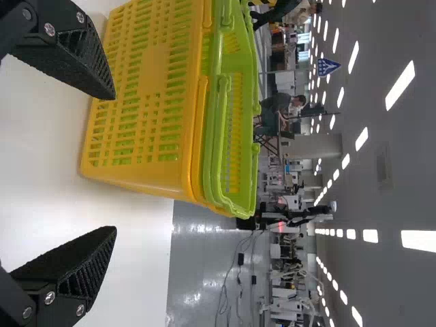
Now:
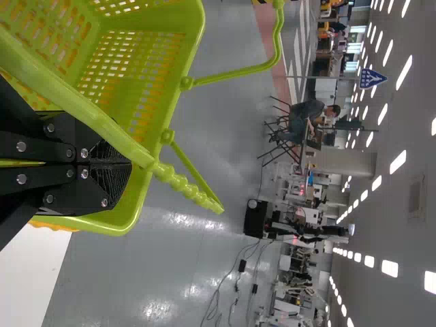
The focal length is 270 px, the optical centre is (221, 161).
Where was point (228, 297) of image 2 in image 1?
[233, 291]
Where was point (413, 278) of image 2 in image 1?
[392, 239]
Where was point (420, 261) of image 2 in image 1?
[396, 222]
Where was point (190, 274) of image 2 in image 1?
[200, 273]
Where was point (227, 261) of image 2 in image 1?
[228, 257]
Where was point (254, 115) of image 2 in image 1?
hidden
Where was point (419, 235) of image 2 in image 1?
[390, 200]
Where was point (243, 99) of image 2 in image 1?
hidden
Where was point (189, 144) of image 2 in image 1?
hidden
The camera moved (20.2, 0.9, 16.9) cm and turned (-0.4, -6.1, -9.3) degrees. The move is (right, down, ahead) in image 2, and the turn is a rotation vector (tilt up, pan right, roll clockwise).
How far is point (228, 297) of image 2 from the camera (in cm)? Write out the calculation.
Same point in image 1: (233, 291)
Lens distortion: small
Corrected for the turn = (233, 291) rotated by (0.4, 6.1, 9.3) degrees = (241, 292)
Parallax in x = 241 − 228 = 13 px
Pixels from centre = 241 − 221 = 20 px
Depth = (focal length × move right − pixels from centre × move ahead) ÷ parallax = (270 × 20.2 − 20 × 16.9) ÷ 13 = (5454 − 338) ÷ 13 = 5116 ÷ 13 = 393.5 cm
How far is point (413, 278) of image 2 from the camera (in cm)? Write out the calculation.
Same point in image 1: (392, 239)
Lens distortion: small
Corrected for the turn = (392, 239) rotated by (0.4, 6.1, 9.3) degrees = (418, 274)
Parallax in x = 418 − 413 = 5 px, too small to triangulate
Estimated depth ≈ 431.3 cm
